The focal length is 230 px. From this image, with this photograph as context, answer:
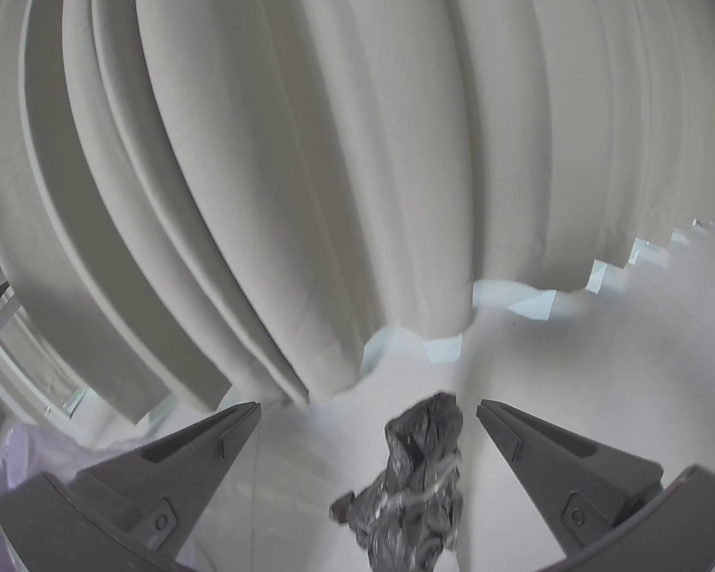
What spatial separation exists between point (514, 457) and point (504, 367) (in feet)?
0.95

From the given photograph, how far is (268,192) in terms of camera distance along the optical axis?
0.599 feet

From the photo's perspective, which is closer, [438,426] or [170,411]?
[438,426]

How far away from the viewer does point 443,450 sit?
108 millimetres

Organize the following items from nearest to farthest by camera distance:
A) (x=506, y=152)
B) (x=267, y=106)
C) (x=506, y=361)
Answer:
1. (x=267, y=106)
2. (x=506, y=152)
3. (x=506, y=361)

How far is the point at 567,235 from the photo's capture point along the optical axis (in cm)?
25.9

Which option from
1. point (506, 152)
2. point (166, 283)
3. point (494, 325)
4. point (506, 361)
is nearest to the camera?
point (166, 283)

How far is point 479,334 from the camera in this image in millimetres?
359

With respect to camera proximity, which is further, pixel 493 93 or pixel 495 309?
pixel 495 309

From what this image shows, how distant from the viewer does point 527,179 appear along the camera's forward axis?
0.25 meters

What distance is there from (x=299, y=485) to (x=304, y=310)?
0.748ft

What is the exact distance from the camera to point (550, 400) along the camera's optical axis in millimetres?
234

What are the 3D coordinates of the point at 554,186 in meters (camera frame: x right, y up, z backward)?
(0.254, 0.130, -0.234)

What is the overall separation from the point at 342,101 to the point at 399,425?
0.28 meters

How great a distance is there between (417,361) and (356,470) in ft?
0.59

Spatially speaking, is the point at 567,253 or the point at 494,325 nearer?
the point at 567,253

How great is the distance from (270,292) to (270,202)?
8.0cm

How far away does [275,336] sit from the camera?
0.23 meters

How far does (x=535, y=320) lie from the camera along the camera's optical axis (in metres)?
0.34

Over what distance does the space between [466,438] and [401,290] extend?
20.9 cm

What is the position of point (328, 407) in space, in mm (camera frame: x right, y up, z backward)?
(-44, -181, -326)

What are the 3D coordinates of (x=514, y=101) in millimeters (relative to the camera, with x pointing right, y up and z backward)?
(182, 218, -198)

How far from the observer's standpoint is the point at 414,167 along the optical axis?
0.684ft
